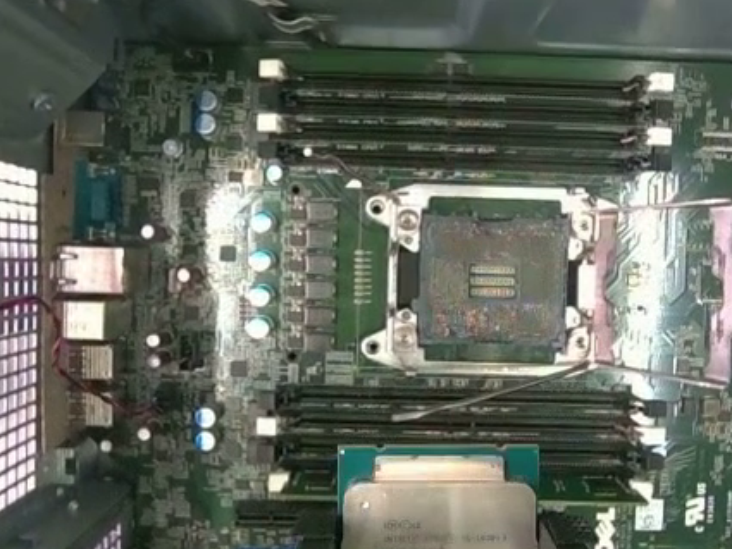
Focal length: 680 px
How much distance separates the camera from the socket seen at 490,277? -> 10.7 in.
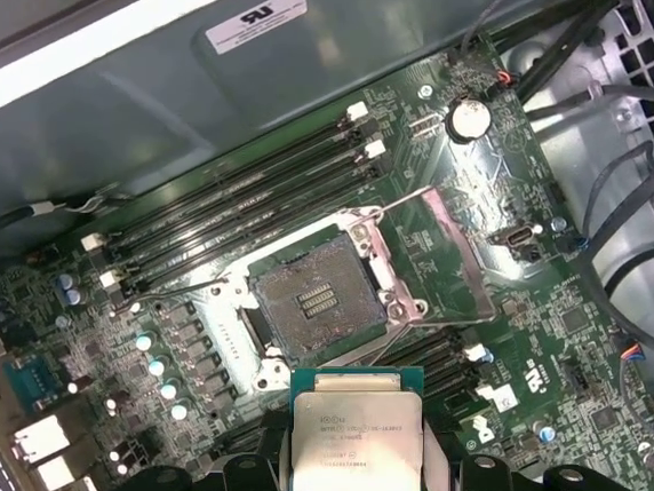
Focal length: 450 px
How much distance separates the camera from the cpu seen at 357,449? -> 5.6 in.
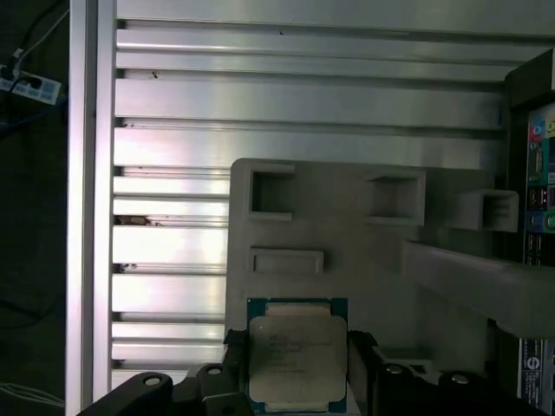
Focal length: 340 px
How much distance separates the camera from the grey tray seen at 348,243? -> 10.9 in.
